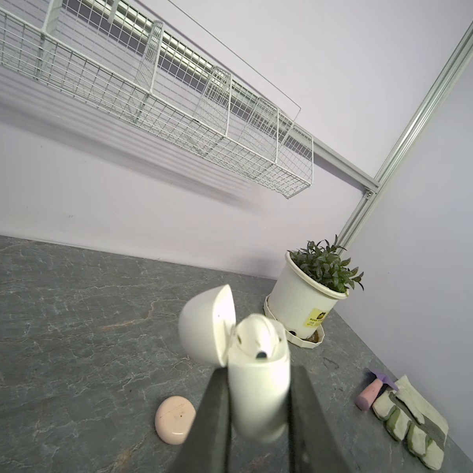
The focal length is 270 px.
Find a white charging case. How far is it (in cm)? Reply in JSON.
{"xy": [259, 393], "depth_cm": 7.8}
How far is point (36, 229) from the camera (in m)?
0.502
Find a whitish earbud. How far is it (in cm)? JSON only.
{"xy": [257, 336], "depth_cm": 8.4}
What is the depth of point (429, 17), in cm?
67.1
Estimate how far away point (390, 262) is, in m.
0.827
